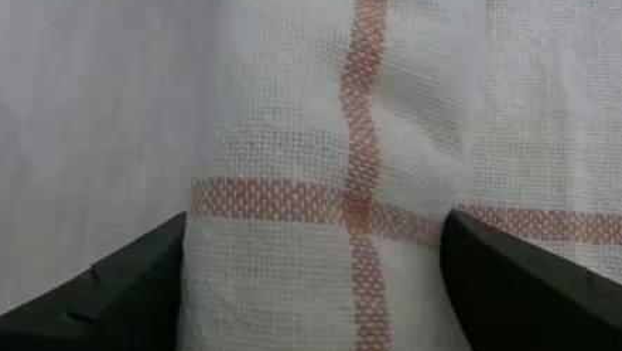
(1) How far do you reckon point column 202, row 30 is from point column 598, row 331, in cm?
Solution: 10.3 centimetres
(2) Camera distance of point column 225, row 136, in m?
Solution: 0.093 metres
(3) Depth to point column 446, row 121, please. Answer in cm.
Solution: 11.0 centimetres
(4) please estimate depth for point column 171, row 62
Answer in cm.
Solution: 11.5 centimetres
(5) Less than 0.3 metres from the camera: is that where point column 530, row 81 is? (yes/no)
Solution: Yes
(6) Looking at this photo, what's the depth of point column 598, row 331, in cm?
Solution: 6.5 centimetres
